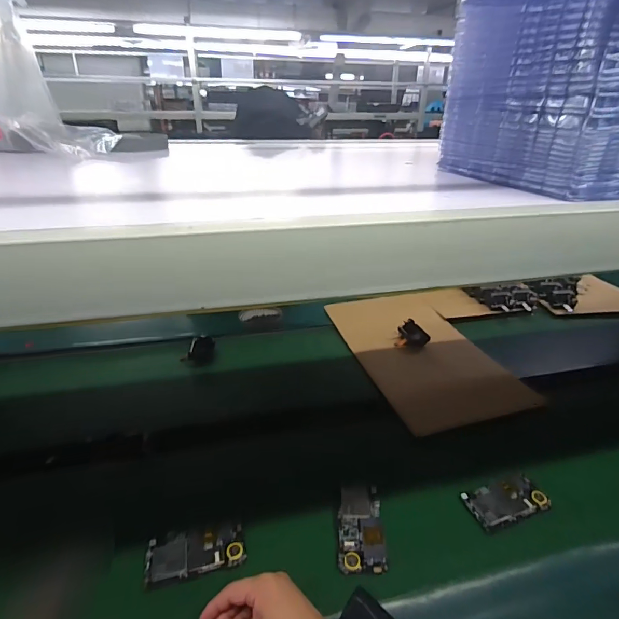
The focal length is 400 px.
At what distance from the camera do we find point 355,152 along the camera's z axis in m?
1.136

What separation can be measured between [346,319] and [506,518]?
60.1 centimetres

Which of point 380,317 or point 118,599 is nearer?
point 118,599

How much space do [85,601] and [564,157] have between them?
71.5cm

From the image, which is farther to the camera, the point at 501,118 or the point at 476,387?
the point at 476,387

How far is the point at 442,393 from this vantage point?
37.34 inches

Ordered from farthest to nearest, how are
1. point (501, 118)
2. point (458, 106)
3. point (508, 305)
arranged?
point (508, 305) → point (458, 106) → point (501, 118)

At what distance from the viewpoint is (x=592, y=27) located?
28.0 cm

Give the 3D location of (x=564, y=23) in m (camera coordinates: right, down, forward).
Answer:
(0.196, -0.220, 0.298)

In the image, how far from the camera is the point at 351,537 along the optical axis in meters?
0.555

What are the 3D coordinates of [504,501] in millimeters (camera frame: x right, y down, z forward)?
(294, 289, 604)

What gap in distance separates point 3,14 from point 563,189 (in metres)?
0.679

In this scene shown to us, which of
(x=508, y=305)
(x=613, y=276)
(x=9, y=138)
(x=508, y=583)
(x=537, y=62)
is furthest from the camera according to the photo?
(x=613, y=276)

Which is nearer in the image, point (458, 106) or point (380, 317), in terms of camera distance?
point (458, 106)

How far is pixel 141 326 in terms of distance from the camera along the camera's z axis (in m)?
1.092

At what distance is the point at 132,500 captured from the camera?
0.622 metres

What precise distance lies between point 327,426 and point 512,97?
0.649 meters

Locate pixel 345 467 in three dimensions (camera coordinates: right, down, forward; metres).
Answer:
(0.069, 0.294, 0.753)

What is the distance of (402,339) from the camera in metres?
0.972

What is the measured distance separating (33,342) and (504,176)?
3.547ft

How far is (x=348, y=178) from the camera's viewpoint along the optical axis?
3.852ft

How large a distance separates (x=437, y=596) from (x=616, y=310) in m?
1.005

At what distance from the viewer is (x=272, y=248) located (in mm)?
635
